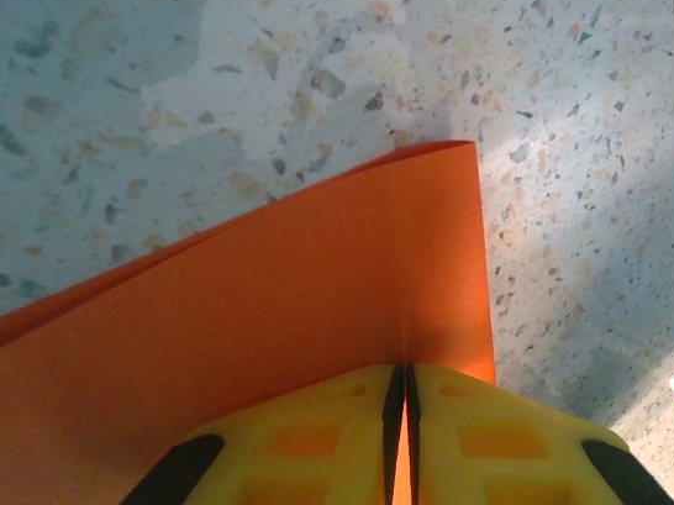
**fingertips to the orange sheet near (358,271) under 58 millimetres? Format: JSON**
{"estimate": true}

